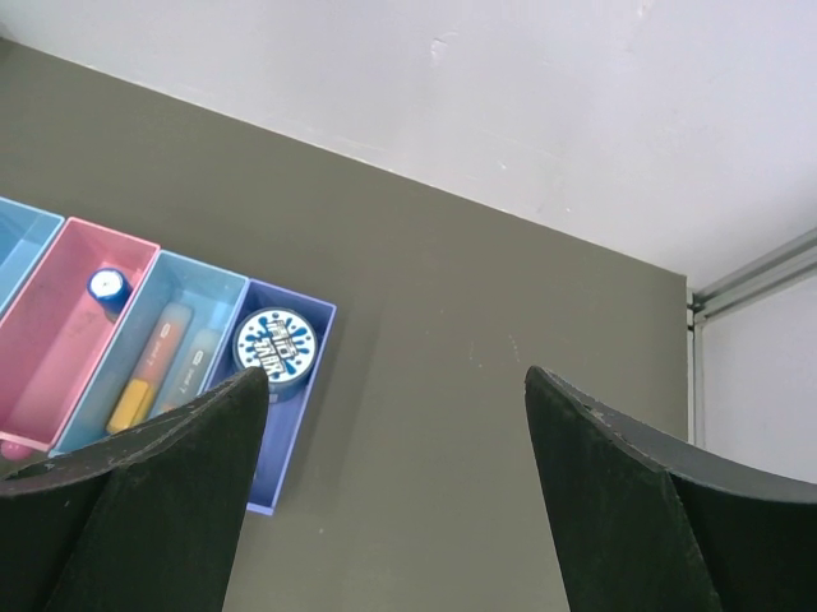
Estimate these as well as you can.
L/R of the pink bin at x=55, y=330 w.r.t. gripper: Left.
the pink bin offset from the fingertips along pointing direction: 17.4 centimetres.
